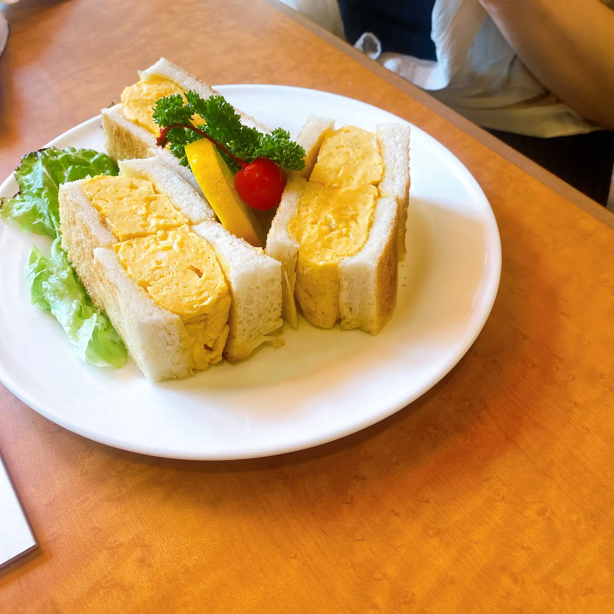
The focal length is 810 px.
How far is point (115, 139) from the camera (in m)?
0.447
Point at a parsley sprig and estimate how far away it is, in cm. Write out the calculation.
Location: (223, 132)
Opposite edges: (153, 109), (303, 161)
Size in the image = sqrt((303 - 153)**2 + (161 - 109)**2) = 159 px
Actual size ~ 7.6 cm
Depth = focal length * actual size / size in the image = 810 * 7.6 / 159 = 38.7 cm
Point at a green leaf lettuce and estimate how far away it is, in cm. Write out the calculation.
Location: (73, 308)
Opposite edges: (32, 248), (116, 367)
Size in the image = sqrt((116 - 32)**2 + (367 - 248)**2) = 146 px
Actual size ~ 6.8 cm
Depth = focal length * actual size / size in the image = 810 * 6.8 / 146 = 37.7 cm
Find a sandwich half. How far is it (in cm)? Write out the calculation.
Location: (166, 269)
Opposite edges: (76, 181), (249, 352)
Size in the image = sqrt((249 - 76)**2 + (352 - 181)**2) = 243 px
Actual size ~ 11.0 cm
Depth = focal length * actual size / size in the image = 810 * 11.0 / 243 = 36.7 cm
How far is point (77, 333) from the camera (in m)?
0.368
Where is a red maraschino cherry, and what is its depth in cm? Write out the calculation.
Location: (250, 175)
Opposite edges: (168, 126), (280, 196)
Size in the image = sqrt((280 - 168)**2 + (196 - 126)**2) = 132 px
Actual size ~ 6.3 cm
Depth = focal length * actual size / size in the image = 810 * 6.3 / 132 = 38.7 cm
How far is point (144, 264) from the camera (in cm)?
36.4
